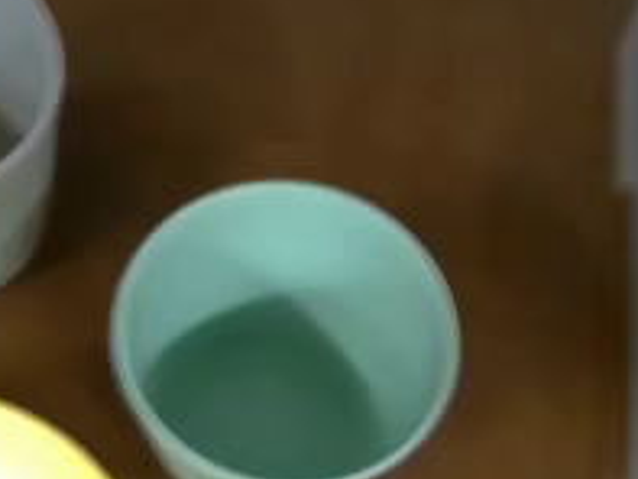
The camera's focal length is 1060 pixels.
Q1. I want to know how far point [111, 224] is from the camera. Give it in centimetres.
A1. Looks like 34.1 centimetres.

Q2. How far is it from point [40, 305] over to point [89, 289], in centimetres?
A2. I get 1.6 centimetres.

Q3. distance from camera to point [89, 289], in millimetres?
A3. Somewhere near 330 millimetres.

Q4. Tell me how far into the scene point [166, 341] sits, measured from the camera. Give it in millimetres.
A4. Estimated at 291 millimetres.

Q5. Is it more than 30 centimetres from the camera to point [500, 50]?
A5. Yes

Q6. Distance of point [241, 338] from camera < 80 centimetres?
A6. Yes

